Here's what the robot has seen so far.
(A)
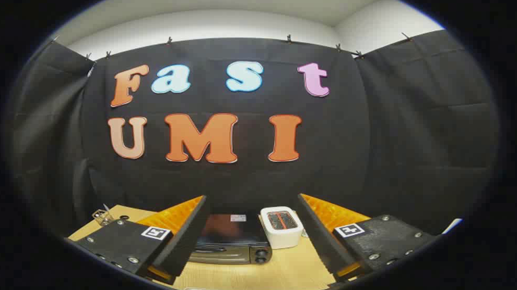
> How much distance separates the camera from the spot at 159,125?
0.843 metres
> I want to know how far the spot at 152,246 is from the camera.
0.056 metres
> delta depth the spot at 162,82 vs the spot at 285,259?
0.346 metres
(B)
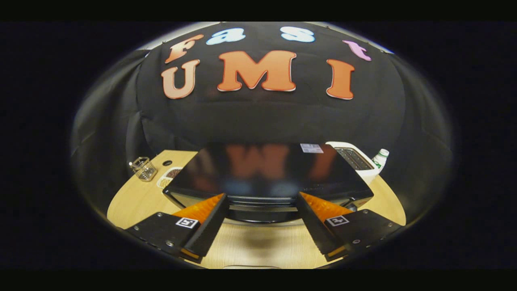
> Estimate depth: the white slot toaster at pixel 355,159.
0.375 metres
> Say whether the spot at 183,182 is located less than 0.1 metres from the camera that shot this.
No
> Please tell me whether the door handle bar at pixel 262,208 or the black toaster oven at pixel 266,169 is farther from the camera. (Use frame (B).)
The black toaster oven
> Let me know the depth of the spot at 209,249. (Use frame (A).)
0.424 metres
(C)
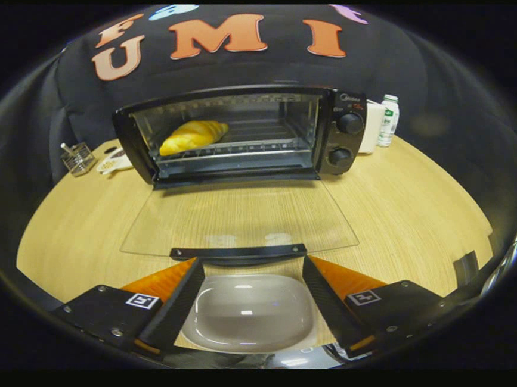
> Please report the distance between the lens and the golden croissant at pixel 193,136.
0.274 metres
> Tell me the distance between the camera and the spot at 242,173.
0.305 metres
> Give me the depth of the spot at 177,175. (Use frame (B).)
0.210 metres
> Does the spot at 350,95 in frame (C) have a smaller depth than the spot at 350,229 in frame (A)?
No
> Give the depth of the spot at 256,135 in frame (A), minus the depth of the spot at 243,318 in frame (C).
0.748 metres
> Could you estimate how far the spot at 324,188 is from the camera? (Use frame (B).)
0.186 metres
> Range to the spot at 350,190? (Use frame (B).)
0.174 metres
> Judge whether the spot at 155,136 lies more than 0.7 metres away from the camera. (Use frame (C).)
No
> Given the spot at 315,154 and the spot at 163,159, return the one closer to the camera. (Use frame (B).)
The spot at 315,154
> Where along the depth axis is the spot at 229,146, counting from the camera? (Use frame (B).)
0.330 metres
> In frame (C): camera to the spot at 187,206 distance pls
0.293 metres
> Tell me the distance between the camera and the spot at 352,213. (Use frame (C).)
0.261 metres
